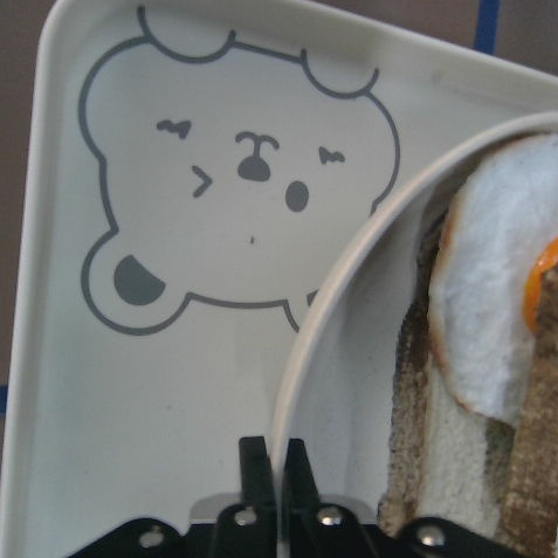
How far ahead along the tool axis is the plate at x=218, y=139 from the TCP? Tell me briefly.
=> About 1.3 inches along the axis.
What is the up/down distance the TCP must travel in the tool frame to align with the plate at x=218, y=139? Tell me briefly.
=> Nudge it 4.0 inches up.
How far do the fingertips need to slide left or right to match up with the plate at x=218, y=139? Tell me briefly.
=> Around 0.6 inches left.
